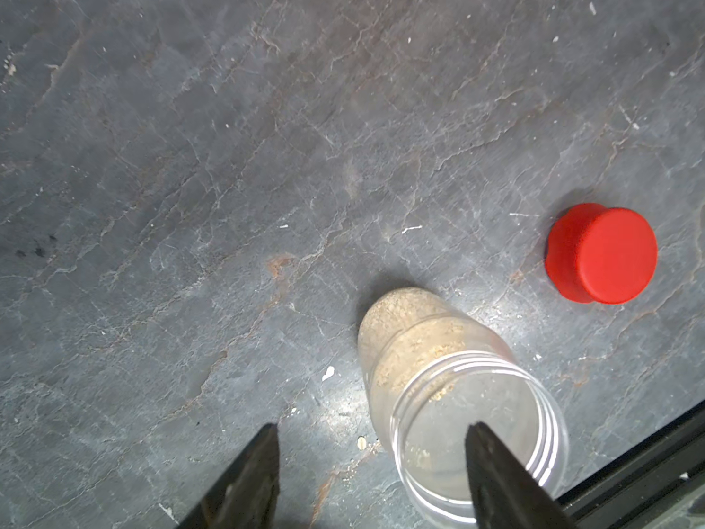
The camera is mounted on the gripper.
<question>aligned with the jar within 0.05 m?</question>
<answer>Yep</answer>
<question>How far forward along the approach axis does the jar sit relative to the gripper's fingertips in m?</question>
<answer>About 0.025 m</answer>
